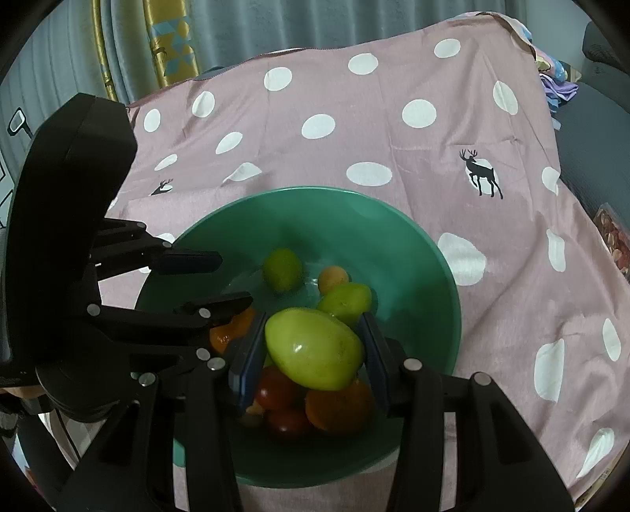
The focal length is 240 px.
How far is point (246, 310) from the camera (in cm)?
16.4
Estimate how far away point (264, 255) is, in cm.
22.8
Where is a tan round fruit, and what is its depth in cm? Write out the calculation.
Pixel: (331, 276)
Edges: (318, 284), (345, 270)
Apparent size = sqrt((345 - 318)^2 + (284 - 270)^2) = 30 px
True size ≈ 2.6 cm
Distance = focal length * true size / apparent size = 240 * 2.6 / 30 = 20.8 cm
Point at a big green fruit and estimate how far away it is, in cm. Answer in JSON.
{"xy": [311, 347], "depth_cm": 8.9}
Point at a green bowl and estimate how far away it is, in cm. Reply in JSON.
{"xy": [355, 232], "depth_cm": 19.7}
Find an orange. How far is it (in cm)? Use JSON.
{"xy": [340, 413], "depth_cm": 11.7}
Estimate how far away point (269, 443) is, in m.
0.116
